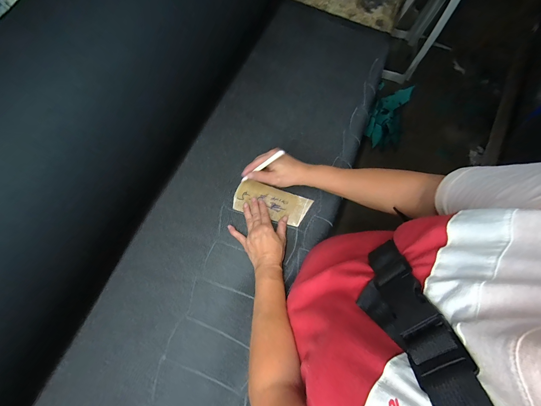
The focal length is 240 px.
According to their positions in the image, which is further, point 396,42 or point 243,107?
point 396,42

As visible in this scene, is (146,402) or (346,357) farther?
(146,402)

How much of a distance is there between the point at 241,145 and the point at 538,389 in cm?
52.4

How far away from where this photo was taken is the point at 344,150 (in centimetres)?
56.1

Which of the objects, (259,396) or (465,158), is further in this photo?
(465,158)

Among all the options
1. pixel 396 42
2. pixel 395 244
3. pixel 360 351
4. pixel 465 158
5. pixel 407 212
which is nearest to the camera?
pixel 360 351

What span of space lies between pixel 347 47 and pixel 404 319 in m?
0.67

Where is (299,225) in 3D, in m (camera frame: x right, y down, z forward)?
(0.062, 0.048, 0.513)

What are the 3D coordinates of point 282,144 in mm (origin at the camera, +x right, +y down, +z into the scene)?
(28, -134, 557)

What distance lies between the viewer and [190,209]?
1.667 ft

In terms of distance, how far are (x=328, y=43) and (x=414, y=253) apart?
24.19 inches

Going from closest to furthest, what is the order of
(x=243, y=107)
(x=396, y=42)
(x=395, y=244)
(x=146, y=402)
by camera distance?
(x=395, y=244) → (x=146, y=402) → (x=243, y=107) → (x=396, y=42)

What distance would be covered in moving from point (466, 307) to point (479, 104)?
1600 millimetres

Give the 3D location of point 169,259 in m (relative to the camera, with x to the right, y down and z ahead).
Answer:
(-0.201, 0.113, 0.484)

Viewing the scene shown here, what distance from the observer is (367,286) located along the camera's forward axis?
10.26 inches

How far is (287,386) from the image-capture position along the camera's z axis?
11.43 inches

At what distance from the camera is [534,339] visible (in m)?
0.13

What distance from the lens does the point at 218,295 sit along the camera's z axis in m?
0.47

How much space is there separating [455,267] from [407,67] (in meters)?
1.70

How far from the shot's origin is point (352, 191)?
0.41m

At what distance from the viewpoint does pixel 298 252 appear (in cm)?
48.5

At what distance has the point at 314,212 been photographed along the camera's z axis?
0.52 m

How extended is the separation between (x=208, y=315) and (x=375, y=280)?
33.6 cm
